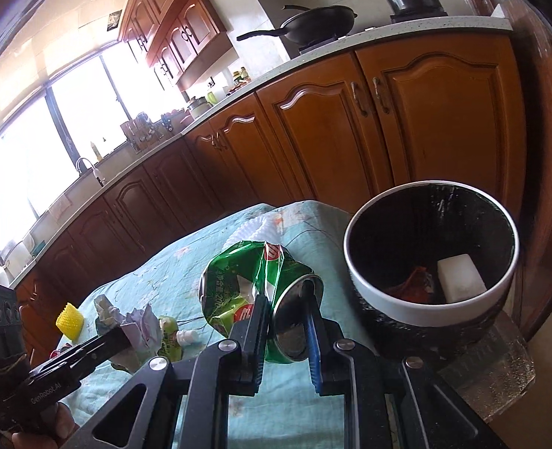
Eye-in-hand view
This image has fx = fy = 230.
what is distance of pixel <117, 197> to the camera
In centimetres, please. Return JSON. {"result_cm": 125.5}
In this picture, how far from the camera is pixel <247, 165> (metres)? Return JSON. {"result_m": 1.178}
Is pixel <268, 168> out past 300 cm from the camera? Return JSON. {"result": false}
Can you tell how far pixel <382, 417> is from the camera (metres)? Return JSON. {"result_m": 0.039}
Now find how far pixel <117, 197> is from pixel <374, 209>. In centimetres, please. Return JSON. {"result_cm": 154.0}
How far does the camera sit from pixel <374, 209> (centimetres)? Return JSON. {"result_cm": 27.4}
